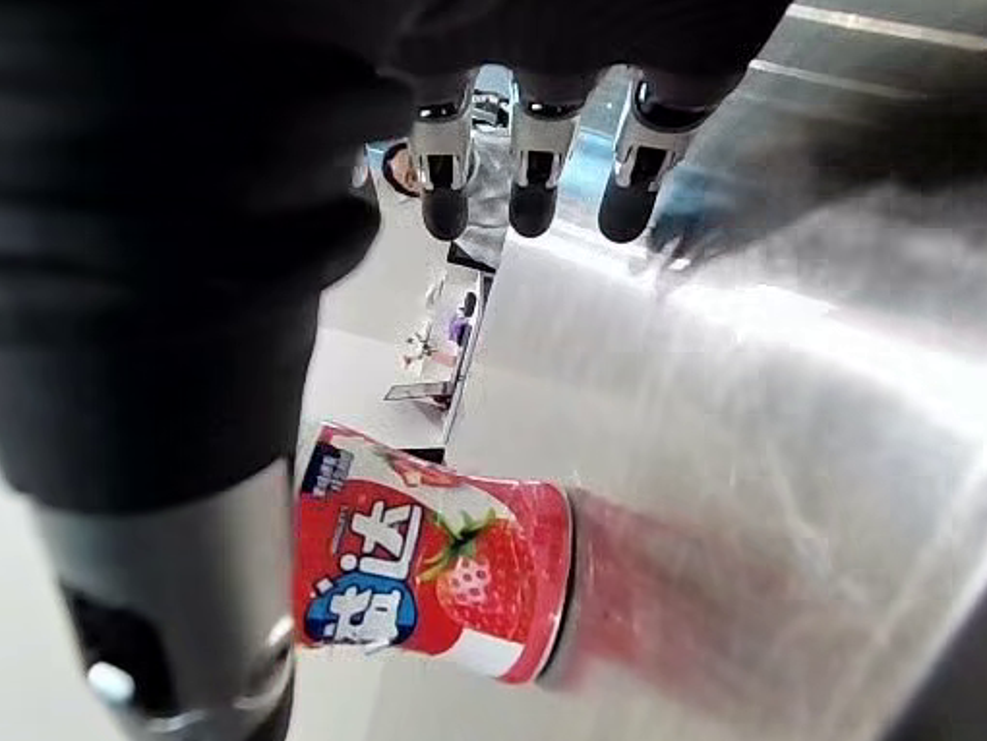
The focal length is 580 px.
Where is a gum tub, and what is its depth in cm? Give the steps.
Location: (428, 577)
Opposite edges: (417, 653), (449, 470)
Size in pixels = sqrt((449 - 417)**2 + (653 - 470)**2) = 186 px
True size ~ 5.6 cm
Distance = focal length * true size / size in pixels = 580 * 5.6 / 186 = 17.5 cm
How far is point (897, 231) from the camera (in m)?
0.10
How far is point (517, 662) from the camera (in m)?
0.18
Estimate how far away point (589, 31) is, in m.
0.08
